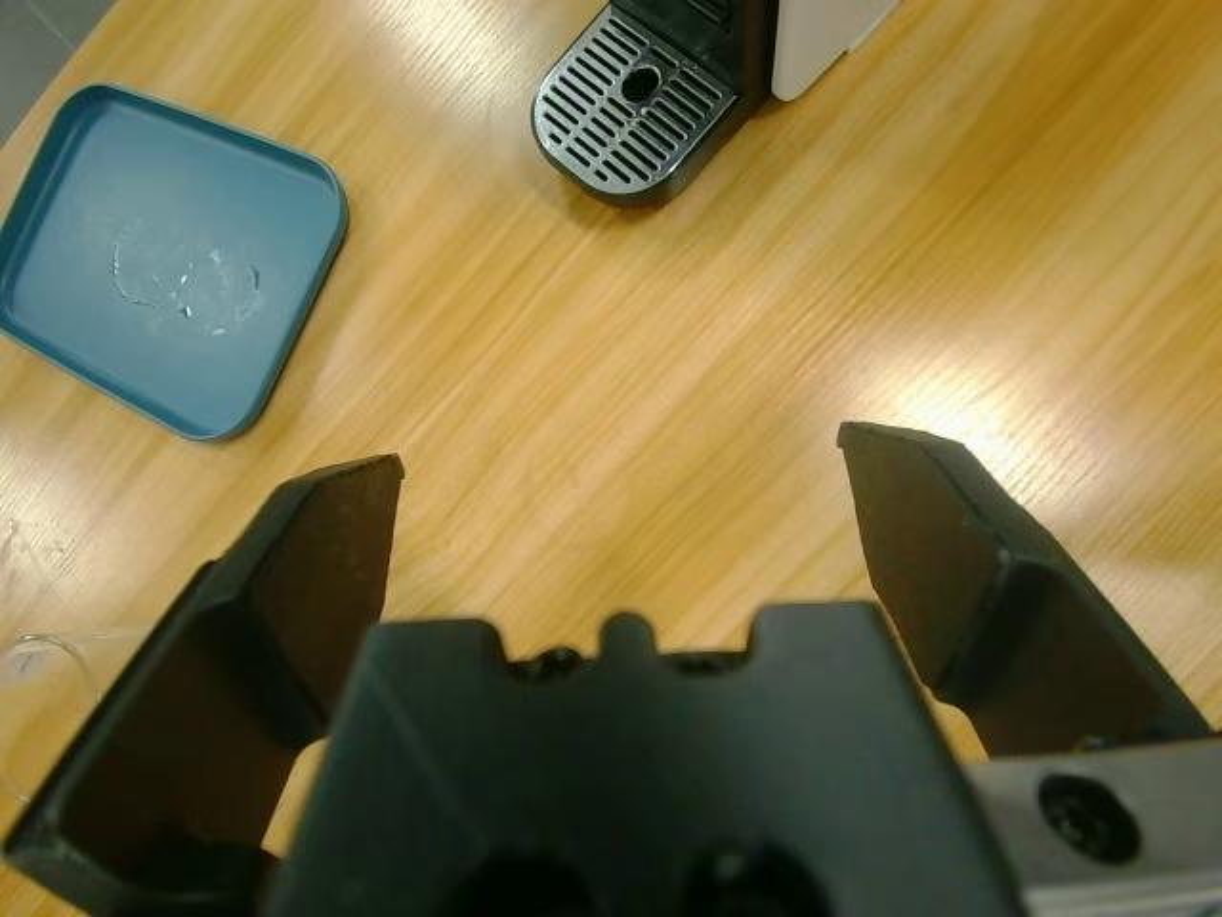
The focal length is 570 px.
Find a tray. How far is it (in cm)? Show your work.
Location: (172, 237)
Opposite edges: (100, 387), (223, 124)
Size in the image = √((223 − 100)² + (387 − 124)²) = 290 px
True size ≈ 17.1 cm
Distance from the camera = focal length × true size ÷ size in the image = 570 × 17.1 ÷ 290 = 33.6 cm
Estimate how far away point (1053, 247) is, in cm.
25.4
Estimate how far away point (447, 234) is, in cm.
30.5
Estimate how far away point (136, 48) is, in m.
0.351
